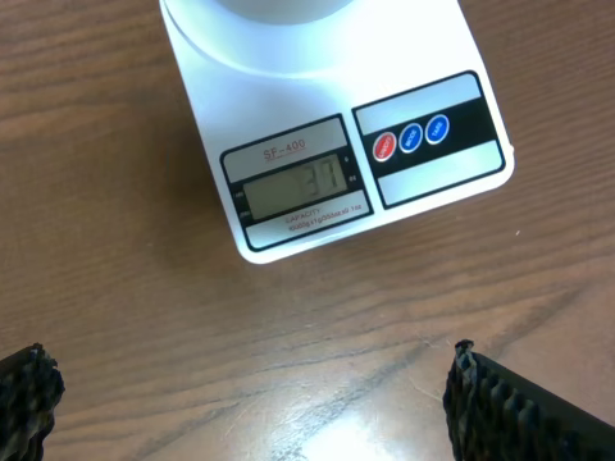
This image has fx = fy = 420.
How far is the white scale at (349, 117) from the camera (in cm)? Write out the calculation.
Actual size: about 15.1 cm
Edge pixels: (201, 135), (475, 46)
Size in the image = sqrt((475 - 201)^2 + (135 - 46)^2) = 288 px
Distance from the camera = focal length * actual size / size in the image = 420 * 15.1 / 288 = 22.0 cm
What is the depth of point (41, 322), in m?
0.24
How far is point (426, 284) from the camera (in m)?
0.23
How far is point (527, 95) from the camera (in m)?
0.23
